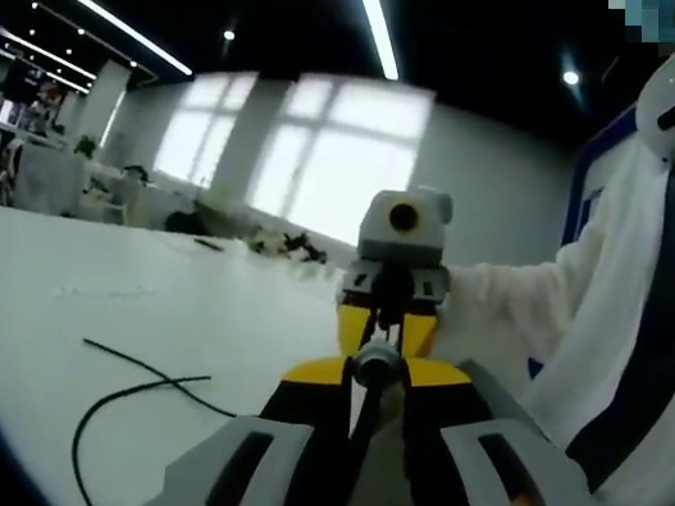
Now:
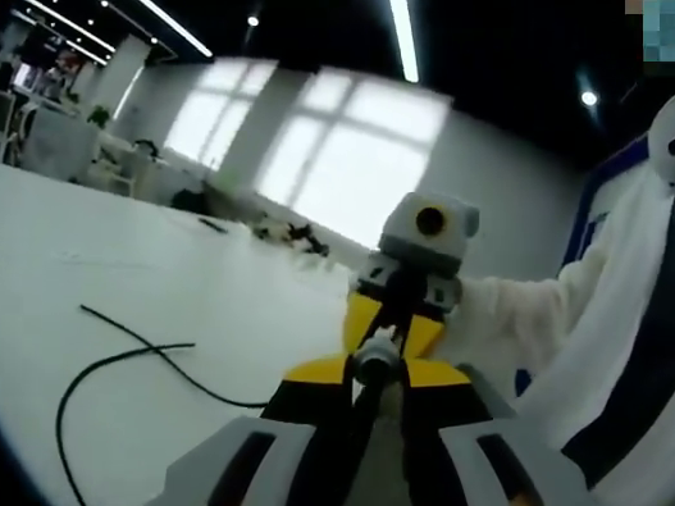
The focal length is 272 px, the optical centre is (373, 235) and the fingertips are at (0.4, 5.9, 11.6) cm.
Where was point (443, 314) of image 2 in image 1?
[435, 306]
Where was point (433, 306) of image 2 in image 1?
[423, 301]
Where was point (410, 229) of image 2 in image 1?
[385, 229]
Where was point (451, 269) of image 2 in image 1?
[434, 260]
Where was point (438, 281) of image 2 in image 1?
[424, 273]
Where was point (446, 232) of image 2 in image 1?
[421, 225]
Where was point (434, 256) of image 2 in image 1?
[415, 250]
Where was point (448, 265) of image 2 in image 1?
[431, 257]
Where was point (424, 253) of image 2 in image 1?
[404, 249]
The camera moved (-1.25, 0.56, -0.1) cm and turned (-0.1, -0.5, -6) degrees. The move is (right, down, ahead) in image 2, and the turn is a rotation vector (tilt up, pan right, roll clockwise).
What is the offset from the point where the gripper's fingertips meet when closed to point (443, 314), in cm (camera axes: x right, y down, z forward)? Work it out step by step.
Match in image 1: (435, 306)
Lens distortion: too large to triangulate
Depth ≈ 19.2 cm
Right of the camera ≈ 5.2 cm
Down from the camera ≈ 5.9 cm
From the fingertips = (right, down, depth) − fingertips = (5.2, 5.9, 19.2) − (0.4, 5.9, 11.6) = (4.8, 0.0, 7.6) cm
Would the fingertips close on that exact spot? no
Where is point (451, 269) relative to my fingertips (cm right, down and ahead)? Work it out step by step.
Match in image 1: (434, 260)
Lens distortion: too large to triangulate
Depth ≈ 24.1 cm
Right of the camera ≈ 7.1 cm
Down from the camera ≈ 3.2 cm
From the fingertips = (right, down, depth) − fingertips = (7.1, 3.2, 24.1) − (0.4, 5.9, 11.6) = (6.7, -2.7, 12.5) cm
Would the fingertips close on that exact spot? no
